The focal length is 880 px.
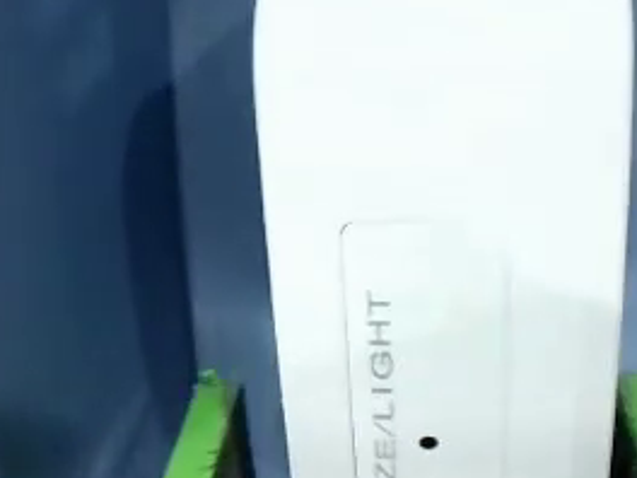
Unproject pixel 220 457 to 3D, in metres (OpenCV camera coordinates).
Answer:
(-0.015, 0.033, 0.128)

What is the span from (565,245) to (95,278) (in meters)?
0.083

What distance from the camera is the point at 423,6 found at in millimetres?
100

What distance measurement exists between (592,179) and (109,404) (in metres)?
0.097

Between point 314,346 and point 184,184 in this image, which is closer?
point 314,346

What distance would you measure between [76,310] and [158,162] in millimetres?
44

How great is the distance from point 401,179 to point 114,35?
0.236ft

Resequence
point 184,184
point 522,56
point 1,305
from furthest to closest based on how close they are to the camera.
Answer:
1. point 184,184
2. point 1,305
3. point 522,56

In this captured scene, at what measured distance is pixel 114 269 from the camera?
158 mm

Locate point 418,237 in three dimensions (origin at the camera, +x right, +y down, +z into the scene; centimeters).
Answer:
(1.2, 0.0, 10.8)

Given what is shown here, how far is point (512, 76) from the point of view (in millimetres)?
100

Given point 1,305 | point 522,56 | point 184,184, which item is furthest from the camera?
point 184,184

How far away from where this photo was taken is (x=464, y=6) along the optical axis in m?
0.099

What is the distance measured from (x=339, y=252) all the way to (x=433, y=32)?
30mm

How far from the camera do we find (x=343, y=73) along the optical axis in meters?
0.103

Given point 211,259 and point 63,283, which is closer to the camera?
point 63,283

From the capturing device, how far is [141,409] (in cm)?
17.0

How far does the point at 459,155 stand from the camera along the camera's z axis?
10.4 cm

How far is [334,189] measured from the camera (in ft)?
0.354

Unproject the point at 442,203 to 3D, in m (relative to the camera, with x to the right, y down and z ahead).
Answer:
(0.015, -0.004, 0.107)

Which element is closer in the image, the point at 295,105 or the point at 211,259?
the point at 295,105

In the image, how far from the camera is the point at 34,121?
0.420ft
